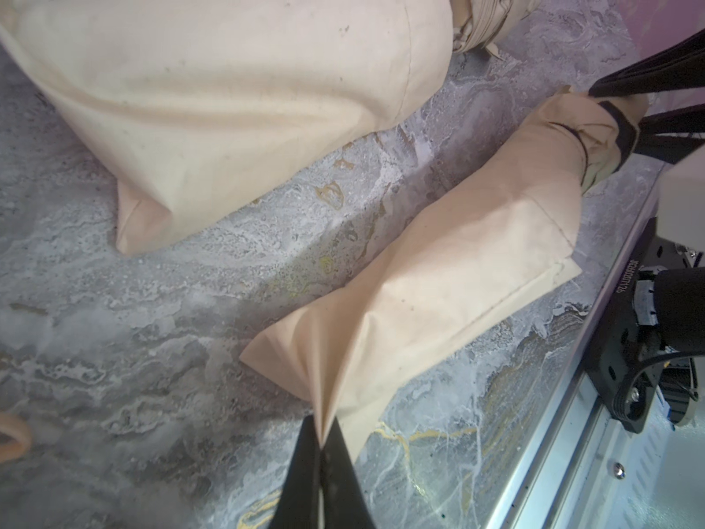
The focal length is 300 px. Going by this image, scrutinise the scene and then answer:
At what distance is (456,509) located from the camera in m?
0.168

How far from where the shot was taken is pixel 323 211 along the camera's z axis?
150 millimetres

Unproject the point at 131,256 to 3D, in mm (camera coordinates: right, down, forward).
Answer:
(-85, -3, 106)

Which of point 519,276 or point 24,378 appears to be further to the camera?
point 519,276

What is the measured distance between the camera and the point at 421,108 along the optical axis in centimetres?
19.4

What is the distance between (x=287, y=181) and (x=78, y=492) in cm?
13.5

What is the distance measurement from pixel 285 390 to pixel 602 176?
0.673 ft

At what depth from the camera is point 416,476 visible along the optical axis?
0.519ft

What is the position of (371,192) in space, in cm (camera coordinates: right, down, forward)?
(1.0, -3.8, 16.6)

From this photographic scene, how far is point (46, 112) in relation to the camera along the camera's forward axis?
9.7 centimetres

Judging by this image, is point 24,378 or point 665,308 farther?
point 665,308

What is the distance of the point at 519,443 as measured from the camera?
0.653 feet

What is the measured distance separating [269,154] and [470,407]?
0.170 m

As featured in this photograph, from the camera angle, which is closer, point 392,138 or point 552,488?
point 392,138

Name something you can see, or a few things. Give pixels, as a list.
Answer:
- held cream sleeve (451, 274)

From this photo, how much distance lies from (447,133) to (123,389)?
21.7cm

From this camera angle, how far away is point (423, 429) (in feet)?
0.538

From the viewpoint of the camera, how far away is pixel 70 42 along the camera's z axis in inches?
2.62
